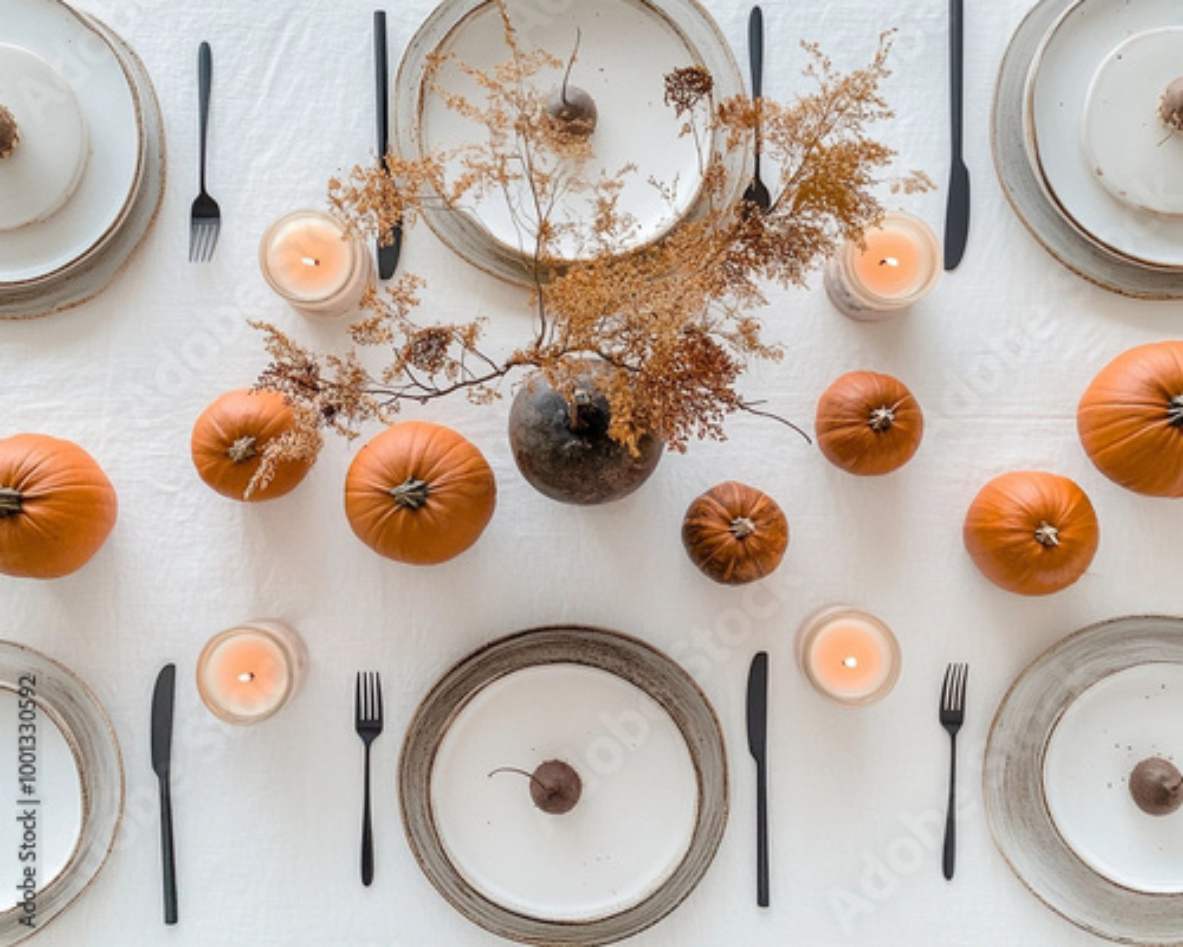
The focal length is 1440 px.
Q1. What's the actual width across the orange pumpkin at (419, 493)? (Unit: metres) No need to be exact.
A1. Maybe 0.11 meters.

Q2. How far is the black handled knife at (384, 143) from where the picture was taken? (Unit: metres) No need to be exact.
A2. Approximately 1.18 meters.

Q3. open gripper how much for the candle in glass holder at (251, 671)? (Unit: metres) No need to be exact.
A3. I'd estimate 0.09 meters.

Q4. I'd like the real length of the black handled knife at (384, 143), please. (Unit: metres) No need to be exact.
A4. I'd guess 0.22 meters.

